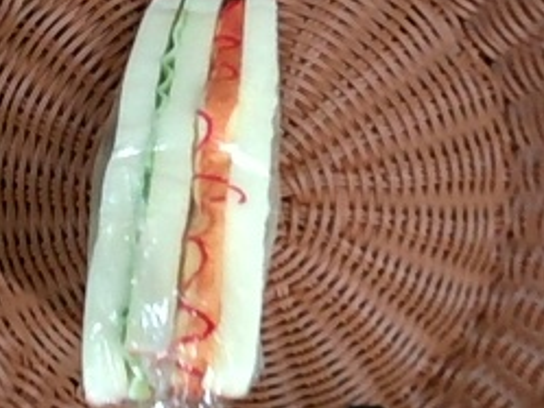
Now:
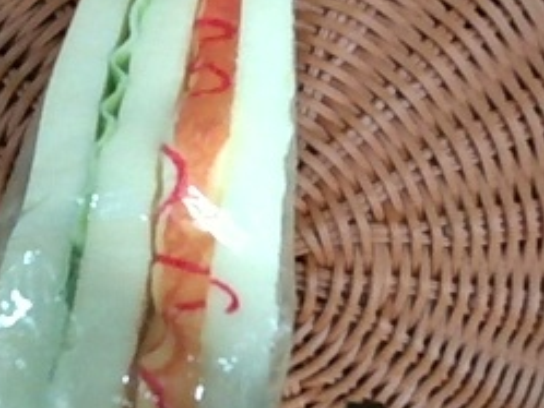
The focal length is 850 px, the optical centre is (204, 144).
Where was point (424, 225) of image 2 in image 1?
[370, 173]
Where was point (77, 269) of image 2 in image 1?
[149, 182]
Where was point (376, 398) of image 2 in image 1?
[342, 298]
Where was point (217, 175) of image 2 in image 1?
[231, 126]
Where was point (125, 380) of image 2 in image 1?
[180, 241]
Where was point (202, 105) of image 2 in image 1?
[221, 87]
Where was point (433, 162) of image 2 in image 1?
[374, 130]
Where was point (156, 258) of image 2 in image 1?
[195, 176]
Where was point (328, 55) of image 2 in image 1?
[302, 60]
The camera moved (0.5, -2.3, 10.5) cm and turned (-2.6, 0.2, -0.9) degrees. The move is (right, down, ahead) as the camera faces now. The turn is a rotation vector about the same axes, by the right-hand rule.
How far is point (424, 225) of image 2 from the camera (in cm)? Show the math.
Match in image 1: (370, 173)
Lens distortion: small
Without the rotation = (370, 173) rotated by (2.6, -0.2, 0.9) degrees = (367, 137)
Parallax in y = 137 - 225 = -88 px
Pixels from centre = 137 - 144 = -7 px
Depth = (focal length * move down - pixels from centre * move ahead) / parallax = (850 * (-2.3) - (-7) * 10.5) / (-88) = (-1955 - (-73.5)) / (-88) = -1881.5 / (-88) = 21.4 cm
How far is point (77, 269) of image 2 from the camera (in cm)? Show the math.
Match in image 1: (149, 182)
Lens distortion: small
Without the rotation = (149, 182) rotated by (2.6, -0.2, 0.9) degrees = (146, 143)
Parallax in y = 143 - 269 = -126 px
Pixels from centre = 143 - 144 = -1 px
Depth = (focal length * move down - pixels from centre * move ahead) / parallax = (850 * (-2.3) - (-1) * 10.5) / (-126) = (-1955 - (-10.5)) / (-126) = -1944.5 / (-126) = 15.4 cm
